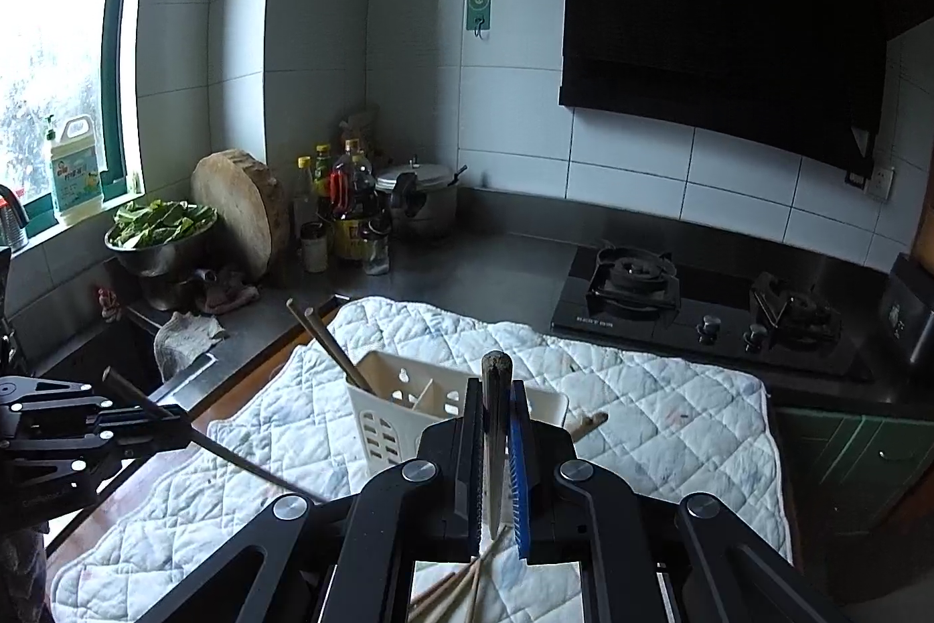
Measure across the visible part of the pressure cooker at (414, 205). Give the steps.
Real span: about 19.7 cm
Edge pixels: (409, 236), (423, 163)
Span in the image = sqrt((423 - 409)^2 + (236 - 163)^2) = 74 px
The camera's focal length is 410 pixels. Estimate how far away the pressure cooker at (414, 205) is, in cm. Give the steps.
Depth = focal length * real span / span in the image = 410 * 19.7 / 74 = 109.1 cm
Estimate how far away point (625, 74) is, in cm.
87.1
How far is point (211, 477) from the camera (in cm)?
37.0
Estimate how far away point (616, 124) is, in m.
1.00
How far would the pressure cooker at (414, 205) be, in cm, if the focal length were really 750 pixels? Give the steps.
Depth = focal length * real span / span in the image = 750 * 19.7 / 74 = 199.7 cm
